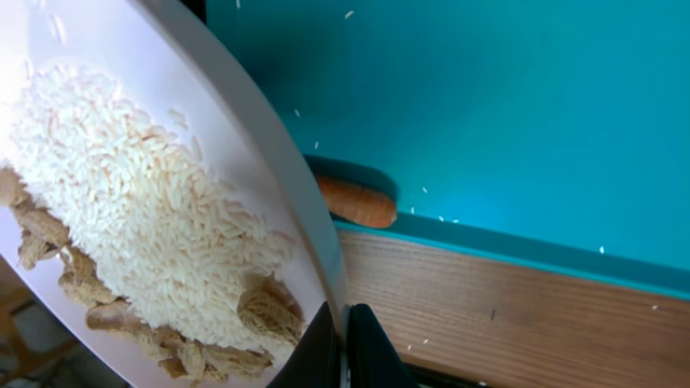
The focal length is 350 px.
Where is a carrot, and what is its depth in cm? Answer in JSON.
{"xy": [360, 204], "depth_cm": 24.8}
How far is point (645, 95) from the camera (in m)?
0.205
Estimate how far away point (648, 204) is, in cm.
23.3
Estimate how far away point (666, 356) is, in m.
0.286
